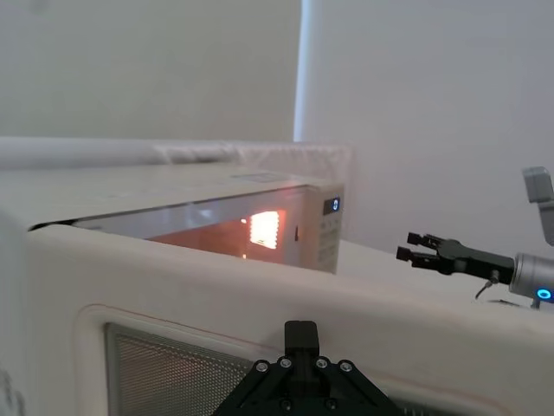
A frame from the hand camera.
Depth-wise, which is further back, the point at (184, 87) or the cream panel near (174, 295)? the point at (184, 87)
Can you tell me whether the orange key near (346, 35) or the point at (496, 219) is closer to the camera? I can't answer that: there isn't an orange key in the photo.
